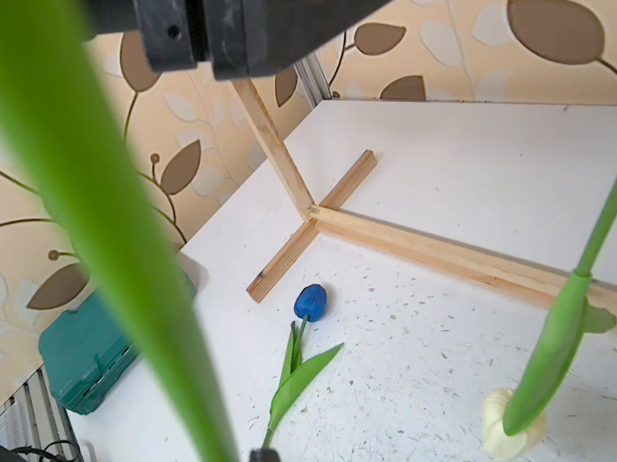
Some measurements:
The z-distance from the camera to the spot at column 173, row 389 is 2.3 inches.
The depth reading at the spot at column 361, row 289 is 19.5 inches.
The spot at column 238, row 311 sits 21.8 inches from the camera.
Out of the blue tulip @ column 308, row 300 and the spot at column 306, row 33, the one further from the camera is the blue tulip @ column 308, row 300.
